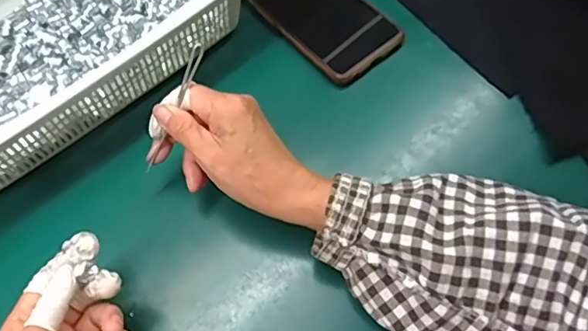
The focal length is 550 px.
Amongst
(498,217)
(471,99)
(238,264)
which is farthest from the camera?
(471,99)

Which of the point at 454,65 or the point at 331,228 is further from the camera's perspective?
the point at 454,65

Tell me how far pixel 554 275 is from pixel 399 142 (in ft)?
0.505

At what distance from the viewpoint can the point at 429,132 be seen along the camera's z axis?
44.2 centimetres

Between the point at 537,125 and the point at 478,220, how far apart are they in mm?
143

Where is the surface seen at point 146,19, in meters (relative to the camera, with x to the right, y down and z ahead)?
(-0.135, -0.132, 0.482)

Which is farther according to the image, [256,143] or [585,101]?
[585,101]

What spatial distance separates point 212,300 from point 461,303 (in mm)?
167

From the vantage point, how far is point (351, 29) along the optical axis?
483 millimetres

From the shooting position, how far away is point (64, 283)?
31.9 centimetres

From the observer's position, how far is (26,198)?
0.430 meters

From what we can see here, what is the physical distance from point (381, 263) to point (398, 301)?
0.085 ft

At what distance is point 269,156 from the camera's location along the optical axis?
0.357m

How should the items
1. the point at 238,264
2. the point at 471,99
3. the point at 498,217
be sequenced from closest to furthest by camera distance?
the point at 498,217, the point at 238,264, the point at 471,99

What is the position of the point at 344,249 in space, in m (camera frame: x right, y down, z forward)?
(0.031, 0.054, 0.352)

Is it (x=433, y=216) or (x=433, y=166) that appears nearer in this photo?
(x=433, y=216)

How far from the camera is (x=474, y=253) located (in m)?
0.334

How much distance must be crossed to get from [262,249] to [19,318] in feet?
0.550

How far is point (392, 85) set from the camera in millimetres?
465

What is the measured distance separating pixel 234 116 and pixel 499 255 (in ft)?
0.588

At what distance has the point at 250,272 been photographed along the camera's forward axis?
0.393 m

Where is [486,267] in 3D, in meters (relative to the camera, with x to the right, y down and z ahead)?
(0.111, 0.060, 0.332)

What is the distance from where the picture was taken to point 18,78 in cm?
46.4
